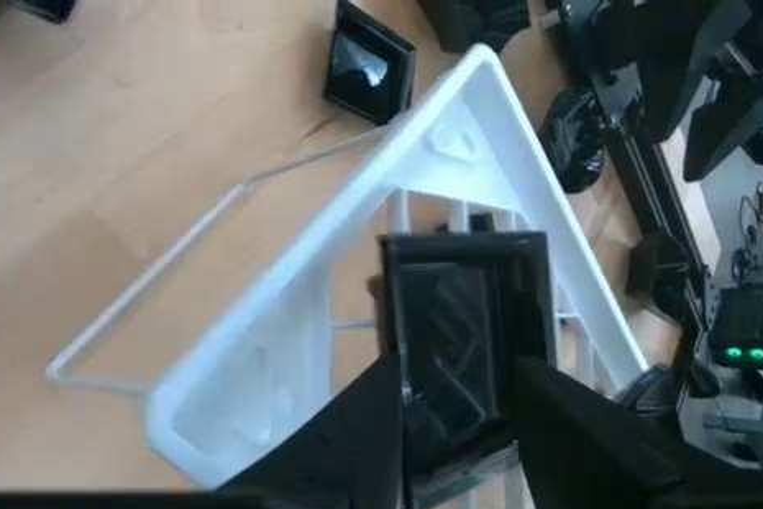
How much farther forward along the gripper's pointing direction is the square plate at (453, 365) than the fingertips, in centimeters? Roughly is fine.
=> 2 centimeters
